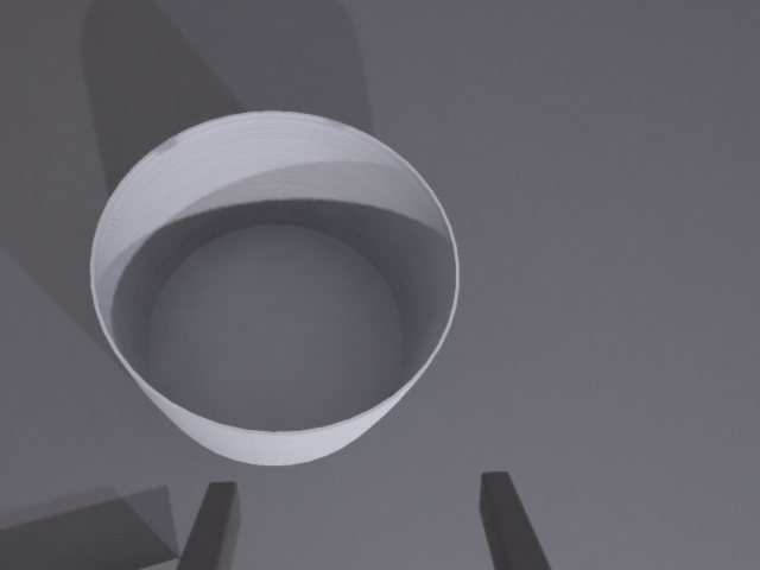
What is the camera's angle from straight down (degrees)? approximately 27°
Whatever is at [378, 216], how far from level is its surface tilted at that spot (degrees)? approximately 86°
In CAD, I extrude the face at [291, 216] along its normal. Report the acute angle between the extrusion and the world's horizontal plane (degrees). approximately 5°
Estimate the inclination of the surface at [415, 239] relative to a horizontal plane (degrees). approximately 87°
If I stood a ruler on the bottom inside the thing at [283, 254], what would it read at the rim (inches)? approximately 3.0 inches
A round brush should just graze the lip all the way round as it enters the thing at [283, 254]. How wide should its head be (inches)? approximately 4.9 inches
